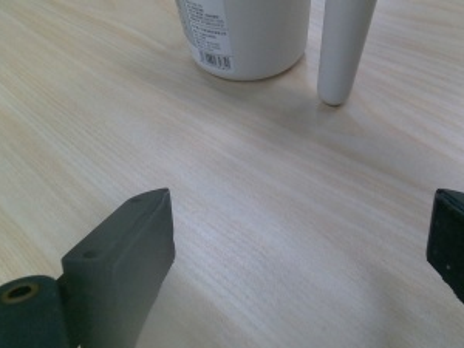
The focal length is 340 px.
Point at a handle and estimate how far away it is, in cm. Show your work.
Pixel: (342, 47)
Opposite edges: (320, 49), (360, 54)
Apparent span = sqrt((360 - 320)^2 + (54 - 49)^2) = 40 px
Physical span ≈ 1.8 cm
Depth = focal length * physical span / apparent span = 340 * 1.8 / 40 = 15.3 cm
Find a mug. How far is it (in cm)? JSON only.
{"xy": [249, 36], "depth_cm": 16.2}
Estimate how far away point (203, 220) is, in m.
0.14
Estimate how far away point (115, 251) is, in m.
0.07
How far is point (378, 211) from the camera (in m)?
0.14
